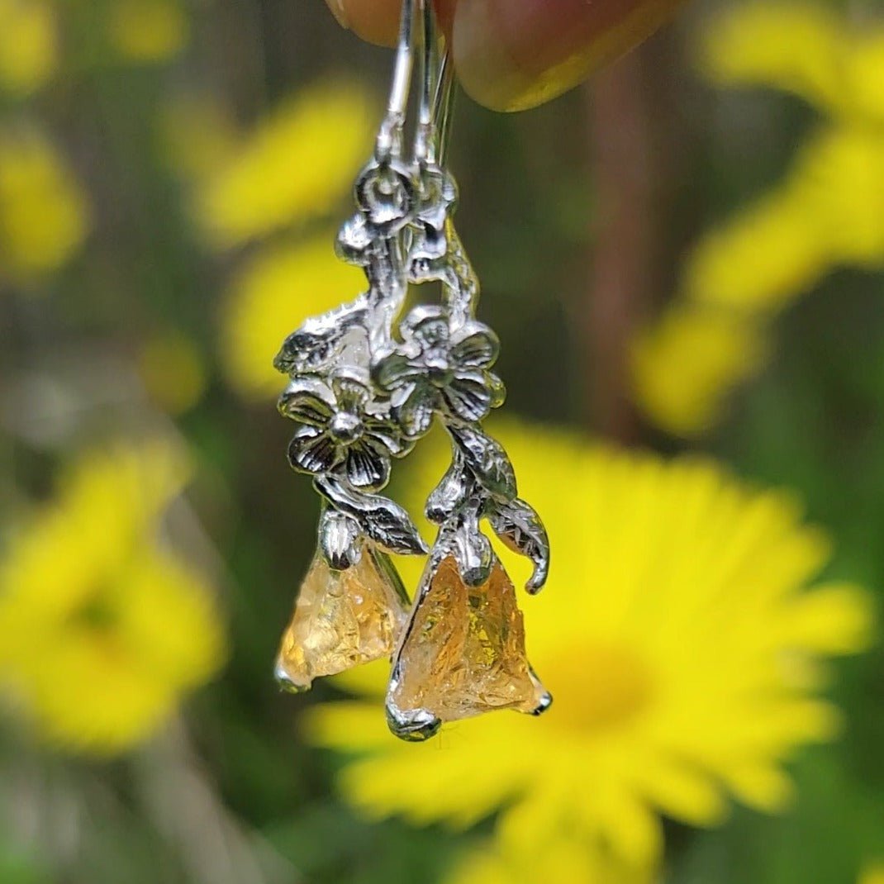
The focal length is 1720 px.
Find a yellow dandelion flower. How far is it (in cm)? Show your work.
Location: (629, 663)
Opposite edges: (368, 813), (815, 530)
Apparent span = √((815 - 368)² + (813 - 530)²) = 529 px
Real span ≈ 5.2 cm
Distance = focal length × real span / apparent span = 1720 × 5.2 / 529 = 16.9 cm
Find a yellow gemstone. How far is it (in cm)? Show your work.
Location: (462, 655)
Opposite edges: (419, 738), (506, 572)
Apparent span = √((506 - 419)² + (738 - 572)²) = 187 px
Real span ≈ 1.3 cm
Distance = focal length × real span / apparent span = 1720 × 1.3 / 187 = 12.0 cm
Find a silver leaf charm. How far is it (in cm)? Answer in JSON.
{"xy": [375, 516], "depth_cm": 12.3}
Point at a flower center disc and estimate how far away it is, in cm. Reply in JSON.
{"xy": [599, 687], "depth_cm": 17.0}
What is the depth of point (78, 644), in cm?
22.0
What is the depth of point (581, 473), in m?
0.193
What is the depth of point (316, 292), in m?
0.255
